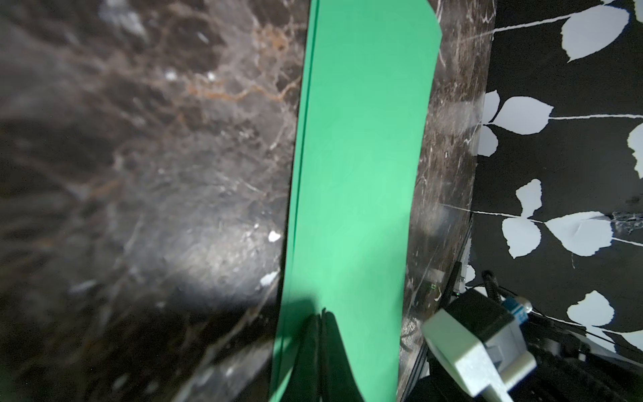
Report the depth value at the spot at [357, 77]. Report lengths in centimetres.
The spot at [357, 77] sits about 9.4 cm away.

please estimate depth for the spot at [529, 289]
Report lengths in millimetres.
Depth: 597 mm.

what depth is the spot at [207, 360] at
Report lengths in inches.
Close to 2.4 in.

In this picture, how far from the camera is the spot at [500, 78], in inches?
Close to 19.3 in.

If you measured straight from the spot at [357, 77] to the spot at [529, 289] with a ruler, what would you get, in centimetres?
About 79.8 cm, straight-line.

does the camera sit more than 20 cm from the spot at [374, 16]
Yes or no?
no

